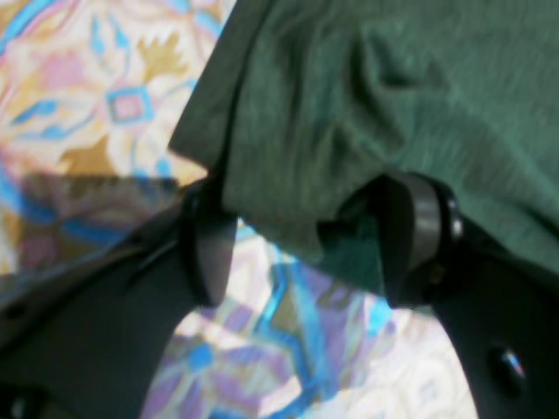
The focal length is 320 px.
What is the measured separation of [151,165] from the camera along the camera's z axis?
11.5 centimetres

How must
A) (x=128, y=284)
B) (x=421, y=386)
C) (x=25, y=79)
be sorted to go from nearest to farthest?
(x=128, y=284) → (x=25, y=79) → (x=421, y=386)

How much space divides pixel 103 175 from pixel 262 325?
0.076m

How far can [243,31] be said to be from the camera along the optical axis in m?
0.116

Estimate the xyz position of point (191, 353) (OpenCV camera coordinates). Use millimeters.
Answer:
(-31, 52, 117)

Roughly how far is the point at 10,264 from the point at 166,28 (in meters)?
0.092

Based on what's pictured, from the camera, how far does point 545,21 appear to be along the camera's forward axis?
5.89 inches

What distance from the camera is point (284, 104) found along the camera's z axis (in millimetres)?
115

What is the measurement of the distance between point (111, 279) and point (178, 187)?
0.054m

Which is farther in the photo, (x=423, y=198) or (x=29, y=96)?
(x=29, y=96)

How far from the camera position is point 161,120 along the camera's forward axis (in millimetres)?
116

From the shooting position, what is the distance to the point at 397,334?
136 millimetres

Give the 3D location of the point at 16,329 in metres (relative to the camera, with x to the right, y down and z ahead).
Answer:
(-0.041, 0.019, 0.055)

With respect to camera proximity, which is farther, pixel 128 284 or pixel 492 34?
pixel 492 34

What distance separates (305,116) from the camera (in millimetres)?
115

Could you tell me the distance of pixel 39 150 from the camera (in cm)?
10.9

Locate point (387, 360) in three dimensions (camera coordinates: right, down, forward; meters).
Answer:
(0.048, 0.067, 0.135)

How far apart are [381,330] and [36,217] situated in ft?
0.436

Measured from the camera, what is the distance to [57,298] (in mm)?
61

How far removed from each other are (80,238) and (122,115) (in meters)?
0.043

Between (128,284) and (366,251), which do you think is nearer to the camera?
(128,284)

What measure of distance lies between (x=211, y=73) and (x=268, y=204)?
0.051 m

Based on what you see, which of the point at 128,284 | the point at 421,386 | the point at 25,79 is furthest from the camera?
the point at 421,386
